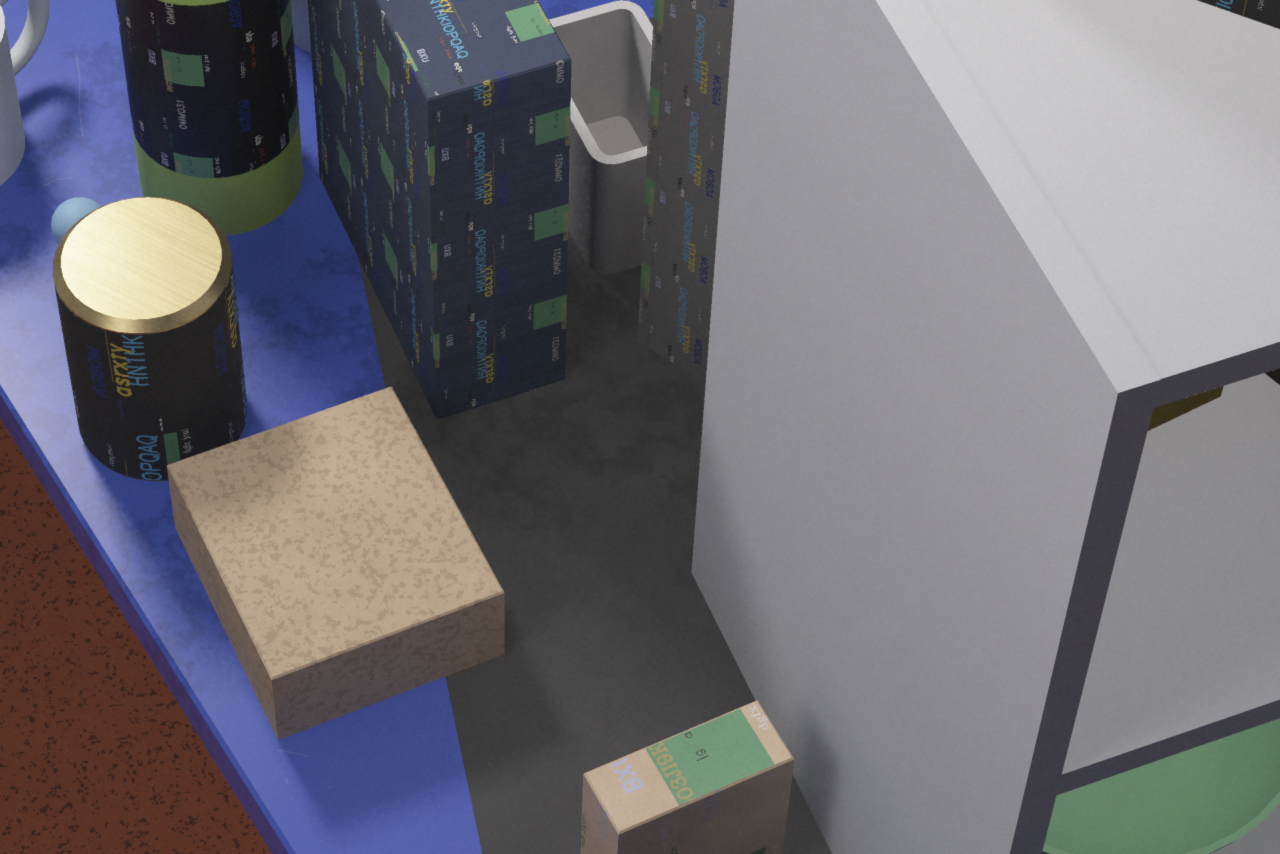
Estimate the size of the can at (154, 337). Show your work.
Physical size ≈ 11.6 cm
Edges: (131, 198), (175, 461)
Apparent size = √((175 − 131)² + (461 − 198)²) = 267 px
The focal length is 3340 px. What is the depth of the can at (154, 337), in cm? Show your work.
Distance = focal length × physical size ÷ apparent size = 3340 × 11.6 ÷ 267 = 145.1 cm
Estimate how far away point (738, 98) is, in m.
1.182
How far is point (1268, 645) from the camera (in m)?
1.143
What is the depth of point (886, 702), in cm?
122.2
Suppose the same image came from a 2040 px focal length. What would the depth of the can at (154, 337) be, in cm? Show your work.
Distance = focal length × physical size ÷ apparent size = 2040 × 11.6 ÷ 267 = 88.6 cm
